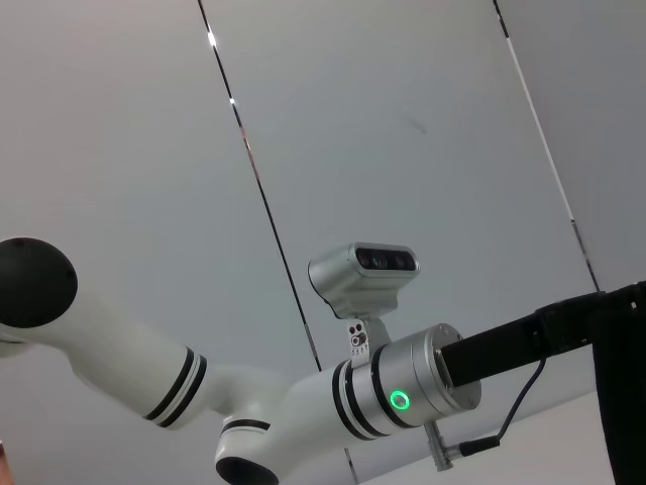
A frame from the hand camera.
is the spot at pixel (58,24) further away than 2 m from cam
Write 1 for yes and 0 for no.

0

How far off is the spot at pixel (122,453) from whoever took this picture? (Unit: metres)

around 0.828 m

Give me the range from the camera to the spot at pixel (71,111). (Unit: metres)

around 0.855 m

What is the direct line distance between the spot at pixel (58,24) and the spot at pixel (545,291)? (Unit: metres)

around 0.789 m

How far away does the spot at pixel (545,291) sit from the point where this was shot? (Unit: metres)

around 0.899 m

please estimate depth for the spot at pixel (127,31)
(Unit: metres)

around 0.868 m

